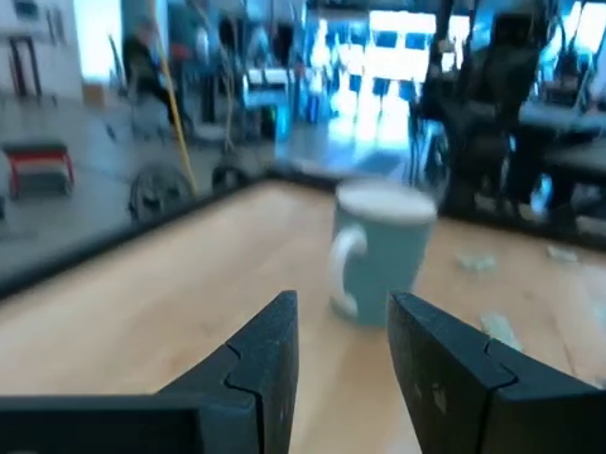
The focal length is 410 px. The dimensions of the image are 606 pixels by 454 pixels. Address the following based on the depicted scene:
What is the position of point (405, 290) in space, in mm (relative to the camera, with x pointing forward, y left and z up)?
(389, -98, -61)

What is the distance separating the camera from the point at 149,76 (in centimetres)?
507.6

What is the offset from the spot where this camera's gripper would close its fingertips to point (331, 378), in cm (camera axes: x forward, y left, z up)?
(21.6, -1.3, -10.2)

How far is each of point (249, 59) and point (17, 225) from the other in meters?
3.32

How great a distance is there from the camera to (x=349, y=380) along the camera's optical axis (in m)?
0.33

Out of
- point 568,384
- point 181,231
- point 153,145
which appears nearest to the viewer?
point 568,384

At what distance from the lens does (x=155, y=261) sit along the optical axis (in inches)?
18.87

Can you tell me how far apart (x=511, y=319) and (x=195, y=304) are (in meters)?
0.33

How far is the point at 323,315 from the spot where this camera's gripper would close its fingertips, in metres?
0.30

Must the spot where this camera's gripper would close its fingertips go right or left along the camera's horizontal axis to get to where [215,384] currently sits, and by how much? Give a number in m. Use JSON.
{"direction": "left", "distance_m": 0.023}

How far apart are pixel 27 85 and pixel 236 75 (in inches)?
108.78

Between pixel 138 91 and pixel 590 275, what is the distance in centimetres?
558.1

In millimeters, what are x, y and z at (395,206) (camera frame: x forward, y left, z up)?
(372, -84, 19)

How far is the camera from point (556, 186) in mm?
1016

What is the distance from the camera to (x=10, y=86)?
17.061 ft

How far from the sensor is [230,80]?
5.05m

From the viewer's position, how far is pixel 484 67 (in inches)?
20.09

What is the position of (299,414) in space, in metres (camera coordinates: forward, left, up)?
(0.288, 0.002, -0.133)

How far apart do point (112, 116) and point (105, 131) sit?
627mm

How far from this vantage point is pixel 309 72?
5136mm

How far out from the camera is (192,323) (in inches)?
14.77

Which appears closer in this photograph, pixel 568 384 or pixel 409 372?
pixel 568 384

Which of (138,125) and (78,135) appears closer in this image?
(78,135)

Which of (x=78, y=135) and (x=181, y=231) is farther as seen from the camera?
(x=78, y=135)

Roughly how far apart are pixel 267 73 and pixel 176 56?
1080 millimetres

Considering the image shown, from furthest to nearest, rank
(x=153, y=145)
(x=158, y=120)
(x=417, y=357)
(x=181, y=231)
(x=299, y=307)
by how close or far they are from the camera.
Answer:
(x=158, y=120)
(x=153, y=145)
(x=181, y=231)
(x=299, y=307)
(x=417, y=357)

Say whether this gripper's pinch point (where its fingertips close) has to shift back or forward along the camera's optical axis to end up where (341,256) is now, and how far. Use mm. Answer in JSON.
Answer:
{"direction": "forward", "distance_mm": 224}
